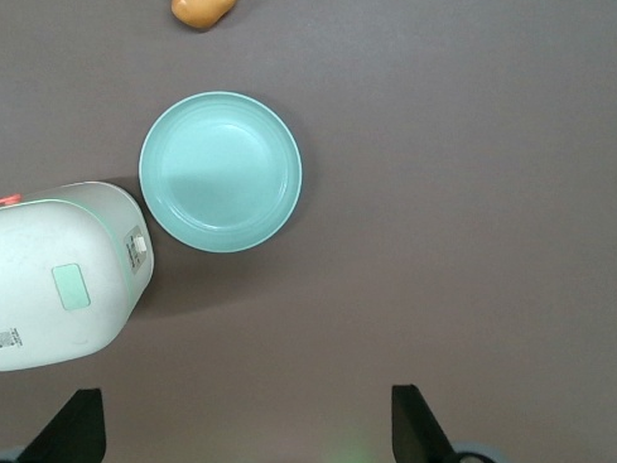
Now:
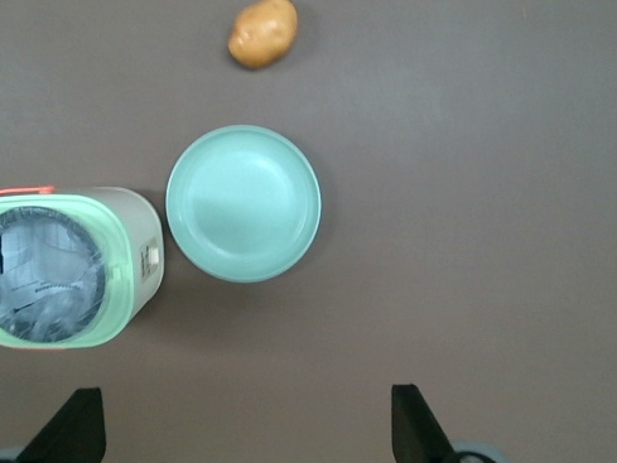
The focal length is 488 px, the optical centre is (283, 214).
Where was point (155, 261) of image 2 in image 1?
[143, 249]
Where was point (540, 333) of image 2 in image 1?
[539, 246]
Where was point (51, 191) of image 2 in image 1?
[18, 199]
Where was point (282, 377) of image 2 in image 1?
[293, 337]
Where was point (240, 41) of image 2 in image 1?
[183, 1]
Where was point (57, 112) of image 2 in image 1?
[5, 114]
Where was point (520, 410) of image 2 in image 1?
[529, 323]
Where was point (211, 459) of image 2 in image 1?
[239, 428]
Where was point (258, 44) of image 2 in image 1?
[203, 2]
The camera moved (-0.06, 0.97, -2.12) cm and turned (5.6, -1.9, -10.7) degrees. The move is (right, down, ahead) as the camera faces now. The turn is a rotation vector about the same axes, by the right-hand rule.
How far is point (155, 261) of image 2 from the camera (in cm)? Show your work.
Match in image 1: (143, 249)
Lens distortion: small
Corrected for the turn = (143, 249) rotated by (-5.6, 1.9, 10.7) degrees = (151, 271)
Parallax in y = 271 - 261 = 10 px
Pixels from centre = 271 - 214 = 57 px
Depth = (focal length * move down - pixels from centre * move ahead) / parallax = (488 * 0.97 - 57 * (-2.12)) / 10 = (473.36 - (-120.84)) / 10 = 594.2 / 10 = 59.4 cm
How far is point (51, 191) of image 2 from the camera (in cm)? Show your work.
Match in image 1: (18, 199)
Lens distortion: small
Corrected for the turn = (18, 199) rotated by (-5.6, 1.9, 10.7) degrees = (42, 200)
Parallax in x = 42 - 51 = -9 px, too small to triangulate
Depth: about 51.7 cm
